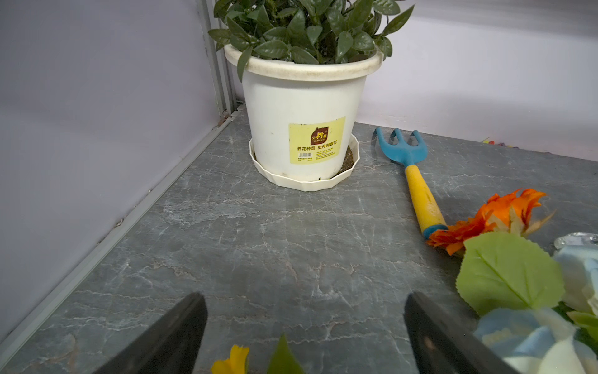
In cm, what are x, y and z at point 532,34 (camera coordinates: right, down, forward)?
(34.9, -21.2, 31.6)

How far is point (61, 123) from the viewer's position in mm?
208

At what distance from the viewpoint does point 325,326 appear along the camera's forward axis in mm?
175

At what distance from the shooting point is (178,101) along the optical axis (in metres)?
0.338

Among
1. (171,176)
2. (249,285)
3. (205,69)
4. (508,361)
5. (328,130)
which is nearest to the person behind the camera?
(508,361)

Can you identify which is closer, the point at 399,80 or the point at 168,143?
the point at 168,143

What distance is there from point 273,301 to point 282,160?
0.144m

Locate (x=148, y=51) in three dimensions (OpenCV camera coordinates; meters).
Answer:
(-0.207, -0.169, 0.285)

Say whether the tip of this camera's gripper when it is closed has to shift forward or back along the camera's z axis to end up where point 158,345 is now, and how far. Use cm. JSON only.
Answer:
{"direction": "back", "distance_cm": 2.2}

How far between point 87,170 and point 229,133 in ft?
0.631

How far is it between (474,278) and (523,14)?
14.86 inches

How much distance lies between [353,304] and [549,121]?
0.485m

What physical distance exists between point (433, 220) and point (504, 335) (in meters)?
0.103

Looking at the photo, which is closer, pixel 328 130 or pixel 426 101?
pixel 328 130

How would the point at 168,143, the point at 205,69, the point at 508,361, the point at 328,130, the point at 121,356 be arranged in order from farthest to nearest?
the point at 205,69 > the point at 168,143 > the point at 328,130 > the point at 508,361 > the point at 121,356

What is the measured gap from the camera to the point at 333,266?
0.211m

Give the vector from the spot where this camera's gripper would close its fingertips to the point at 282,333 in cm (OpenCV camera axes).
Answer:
(-1.5, 6.2, 7.5)

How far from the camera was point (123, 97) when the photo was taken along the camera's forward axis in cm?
26.0

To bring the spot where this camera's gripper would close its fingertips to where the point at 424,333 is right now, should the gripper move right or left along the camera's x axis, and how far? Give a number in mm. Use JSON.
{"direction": "right", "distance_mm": 47}

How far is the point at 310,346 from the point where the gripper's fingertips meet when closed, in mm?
97

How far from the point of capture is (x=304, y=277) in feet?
0.662

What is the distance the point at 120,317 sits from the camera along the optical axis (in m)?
0.174

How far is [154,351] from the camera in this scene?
0.235 feet

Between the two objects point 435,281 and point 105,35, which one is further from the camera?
point 105,35

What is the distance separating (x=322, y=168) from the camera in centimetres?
26.6

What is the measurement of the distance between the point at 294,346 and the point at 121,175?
27.3 cm

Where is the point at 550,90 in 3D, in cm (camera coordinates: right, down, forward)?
(41.5, -14.6, 35.0)
